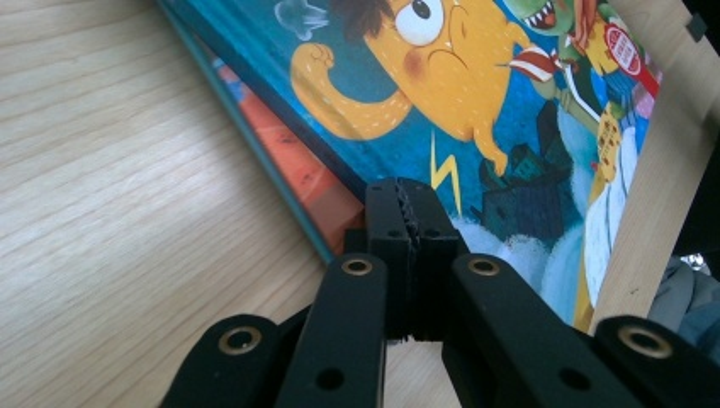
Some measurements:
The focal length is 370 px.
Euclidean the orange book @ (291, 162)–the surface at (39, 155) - 2.6 inches
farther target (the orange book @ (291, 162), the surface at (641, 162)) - The surface at (641, 162)
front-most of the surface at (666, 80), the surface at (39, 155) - The surface at (39, 155)
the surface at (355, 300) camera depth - 2.5 inches
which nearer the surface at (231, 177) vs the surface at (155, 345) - The surface at (155, 345)
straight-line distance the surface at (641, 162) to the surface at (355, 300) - 10.3 inches
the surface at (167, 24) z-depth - 4.8 inches
